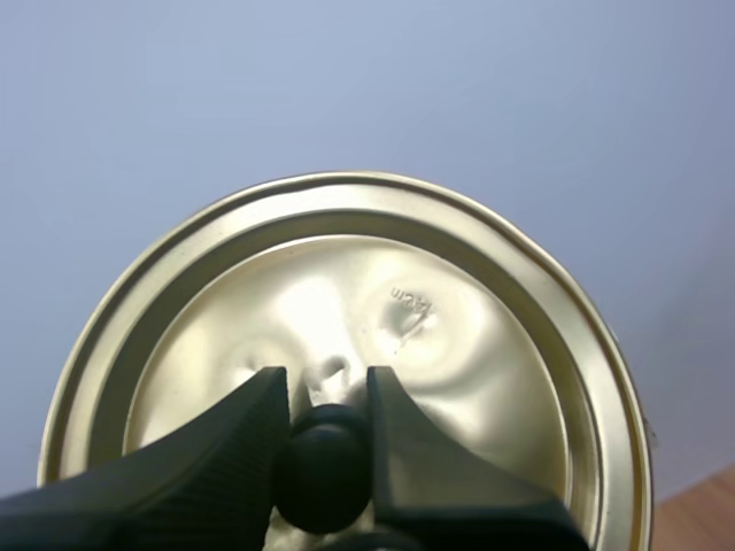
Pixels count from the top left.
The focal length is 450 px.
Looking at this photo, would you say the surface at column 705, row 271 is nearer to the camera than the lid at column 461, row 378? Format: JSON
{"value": false}

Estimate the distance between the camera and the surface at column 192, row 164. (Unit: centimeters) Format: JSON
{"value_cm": 32.7}

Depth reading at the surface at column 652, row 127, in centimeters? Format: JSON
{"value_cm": 35.8}

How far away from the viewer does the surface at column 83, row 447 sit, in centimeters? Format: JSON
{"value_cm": 13.8}

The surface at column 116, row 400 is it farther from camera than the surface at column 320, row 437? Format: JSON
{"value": true}

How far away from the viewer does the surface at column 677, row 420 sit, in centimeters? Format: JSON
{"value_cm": 48.1}

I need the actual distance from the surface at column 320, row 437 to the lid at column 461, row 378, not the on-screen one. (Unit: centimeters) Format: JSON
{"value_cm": 5.0}

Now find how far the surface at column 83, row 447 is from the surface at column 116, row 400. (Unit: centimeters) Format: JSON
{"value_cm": 1.6}

